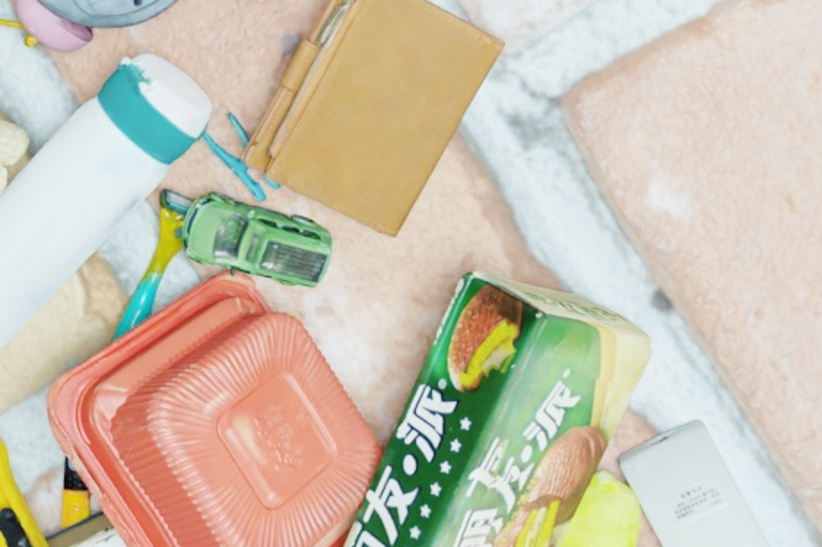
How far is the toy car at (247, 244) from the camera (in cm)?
79.0
